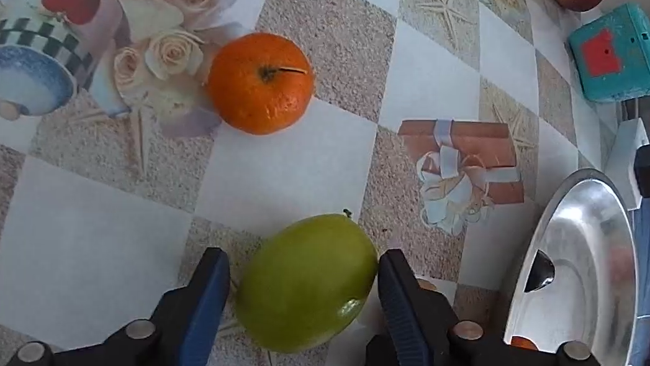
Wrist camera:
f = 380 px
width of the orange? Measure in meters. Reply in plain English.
It measures about 0.036 m.
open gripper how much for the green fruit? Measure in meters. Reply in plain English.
0.049 m
